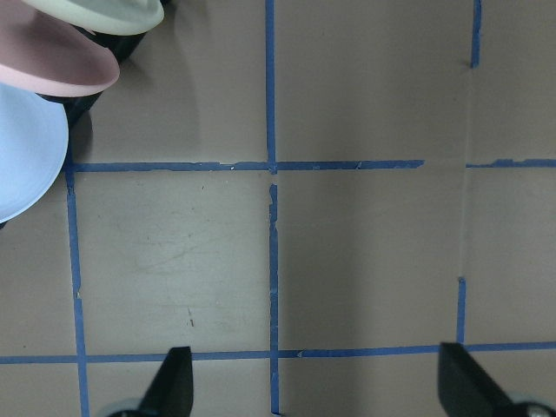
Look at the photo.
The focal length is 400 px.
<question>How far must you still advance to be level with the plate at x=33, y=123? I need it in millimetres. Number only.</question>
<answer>303</answer>
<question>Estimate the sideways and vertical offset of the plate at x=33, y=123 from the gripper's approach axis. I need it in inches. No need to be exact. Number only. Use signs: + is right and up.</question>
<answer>-11, 5</answer>
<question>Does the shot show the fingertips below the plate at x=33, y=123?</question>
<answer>yes</answer>
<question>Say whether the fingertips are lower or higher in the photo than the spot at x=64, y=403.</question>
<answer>higher</answer>
